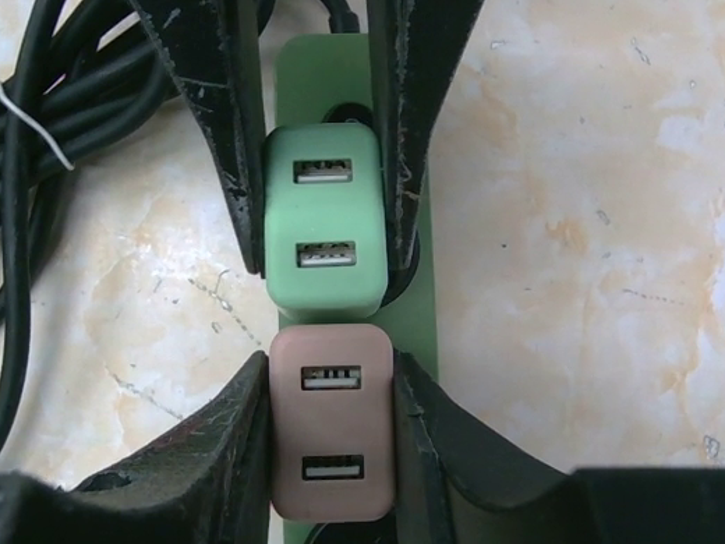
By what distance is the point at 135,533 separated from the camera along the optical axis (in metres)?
0.045

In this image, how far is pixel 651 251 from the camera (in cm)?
20.9

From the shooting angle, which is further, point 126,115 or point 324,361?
point 126,115

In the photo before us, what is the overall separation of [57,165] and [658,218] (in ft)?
0.650

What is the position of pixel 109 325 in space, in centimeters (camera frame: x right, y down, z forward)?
(-8.4, 1.8, 19.8)

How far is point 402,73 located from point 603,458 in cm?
15.4

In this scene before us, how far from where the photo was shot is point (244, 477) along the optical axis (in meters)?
0.089

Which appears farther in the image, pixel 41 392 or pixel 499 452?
pixel 41 392

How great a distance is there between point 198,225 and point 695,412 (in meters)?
0.180

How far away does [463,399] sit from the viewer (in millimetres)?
201

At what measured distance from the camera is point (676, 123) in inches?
8.44

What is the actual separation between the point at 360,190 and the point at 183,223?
0.316 feet

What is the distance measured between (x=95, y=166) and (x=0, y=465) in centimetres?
10.2

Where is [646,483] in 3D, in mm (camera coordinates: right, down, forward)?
(16, 12, 34)

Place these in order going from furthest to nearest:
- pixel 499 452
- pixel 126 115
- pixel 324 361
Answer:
pixel 126 115 > pixel 324 361 > pixel 499 452

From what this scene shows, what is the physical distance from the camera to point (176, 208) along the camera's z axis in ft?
0.665

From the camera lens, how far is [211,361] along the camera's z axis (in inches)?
7.80

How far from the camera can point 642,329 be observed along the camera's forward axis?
0.206 meters

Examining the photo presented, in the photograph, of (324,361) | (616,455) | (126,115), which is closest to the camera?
(324,361)

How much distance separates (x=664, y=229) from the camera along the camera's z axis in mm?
210

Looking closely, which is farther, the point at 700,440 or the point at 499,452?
the point at 700,440

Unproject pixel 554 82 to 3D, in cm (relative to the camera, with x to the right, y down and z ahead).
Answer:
(6.7, -6.6, 21.4)

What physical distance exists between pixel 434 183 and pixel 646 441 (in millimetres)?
113
